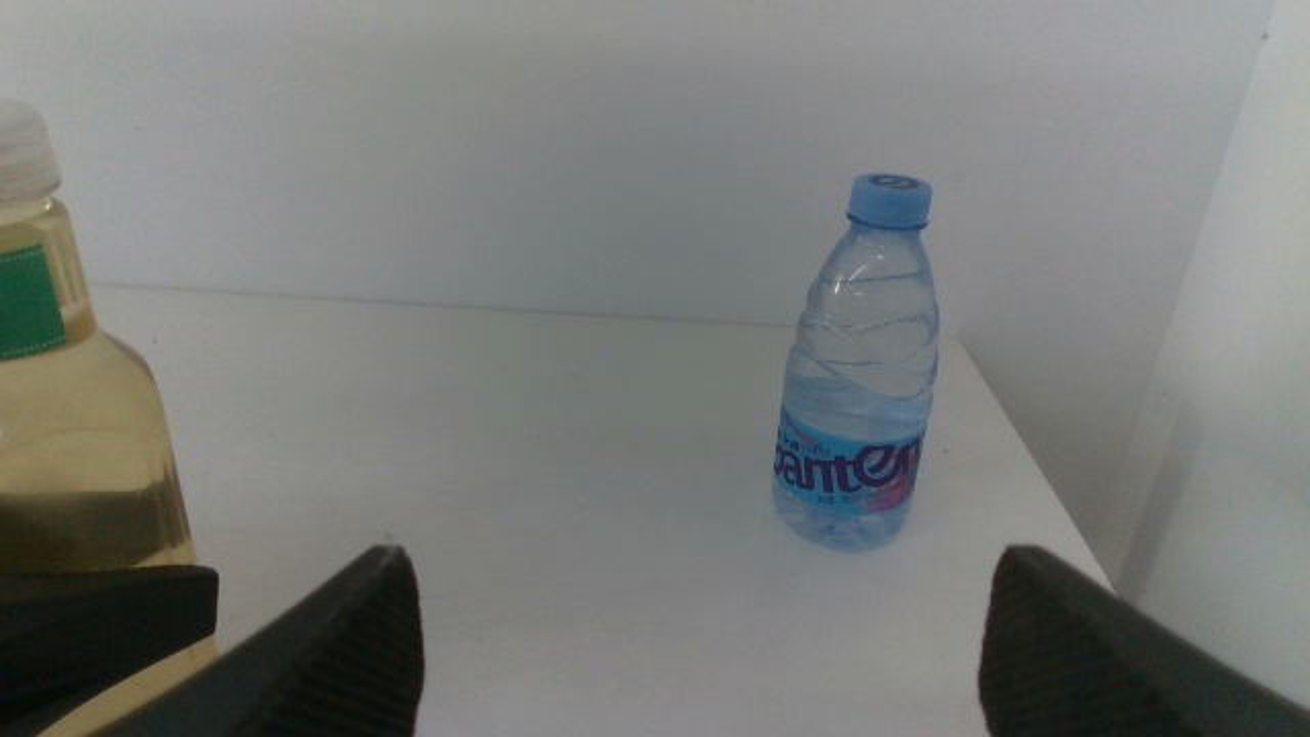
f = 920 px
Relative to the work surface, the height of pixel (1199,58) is 192 millimetres.
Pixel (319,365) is 0 millimetres above the work surface.
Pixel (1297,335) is 71 millimetres above the work surface.
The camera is 253 millimetres above the work surface.
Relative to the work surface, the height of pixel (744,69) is 164 millimetres.
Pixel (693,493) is 0 millimetres above the work surface.
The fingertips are 172 millimetres off the work surface.
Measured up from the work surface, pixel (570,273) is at 20 millimetres.
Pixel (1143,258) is 68 millimetres above the work surface.
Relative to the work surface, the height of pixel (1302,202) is 134 millimetres.
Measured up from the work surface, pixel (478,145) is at 103 millimetres.
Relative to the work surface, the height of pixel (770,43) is 180 millimetres.
